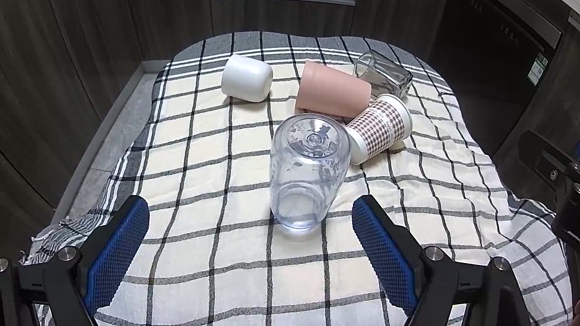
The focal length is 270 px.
In a mirrored, selfie-style preview of this shot, which way from the brown houndstooth cup at (379,129) is the white cup at (247,78): right or left? right
If an outpainting tool extended the scene outward past the white cup at (247,78), away from the brown houndstooth cup at (379,129), which border would grow, left or right? left
